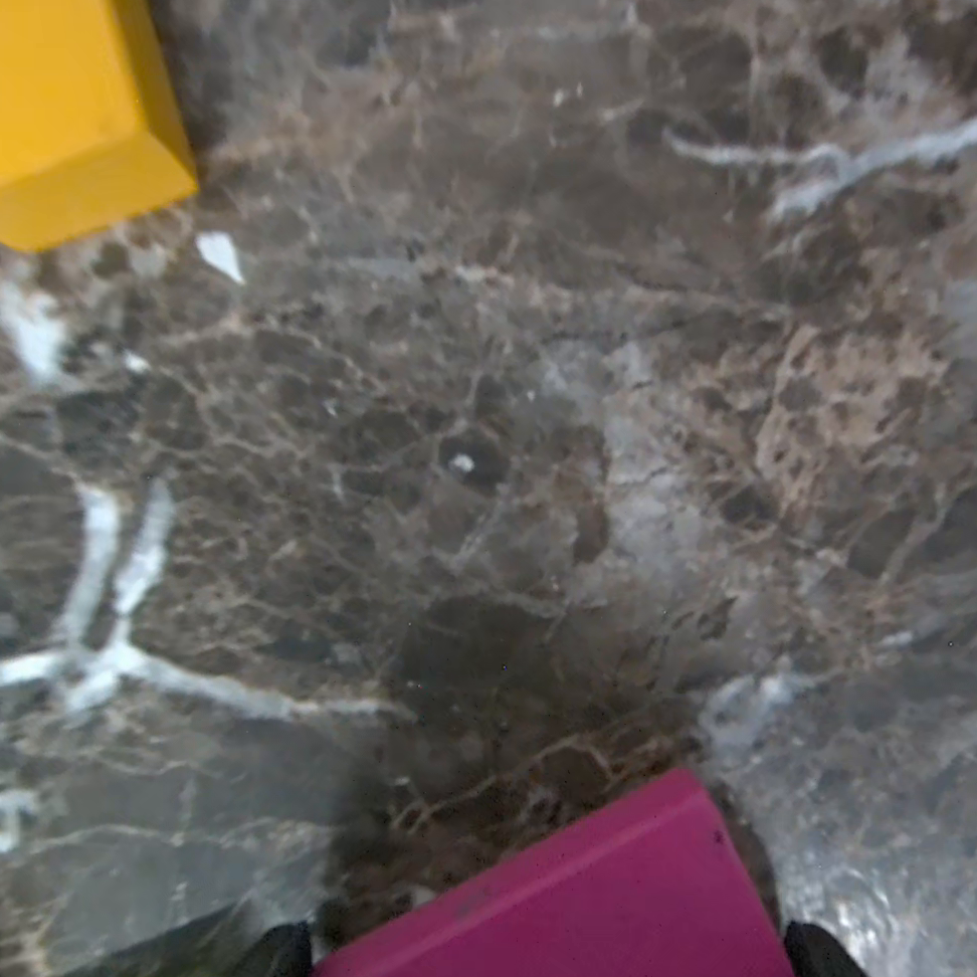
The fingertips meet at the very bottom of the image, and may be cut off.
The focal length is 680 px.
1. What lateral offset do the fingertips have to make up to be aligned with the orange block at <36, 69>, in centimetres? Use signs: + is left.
6.7
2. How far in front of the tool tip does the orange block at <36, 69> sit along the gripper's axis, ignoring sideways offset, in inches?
1.7
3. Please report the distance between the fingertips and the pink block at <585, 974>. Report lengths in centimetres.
1.4
